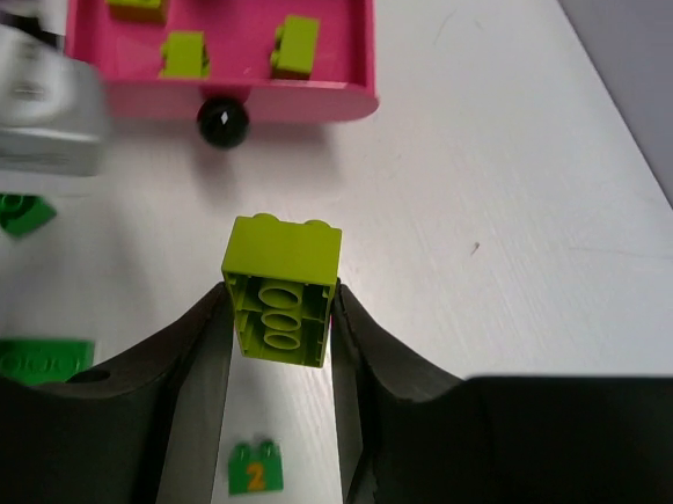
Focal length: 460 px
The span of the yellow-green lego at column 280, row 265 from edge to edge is three centimetres.
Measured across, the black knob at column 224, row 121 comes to three centimetres.
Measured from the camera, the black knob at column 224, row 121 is twenty-five centimetres away.
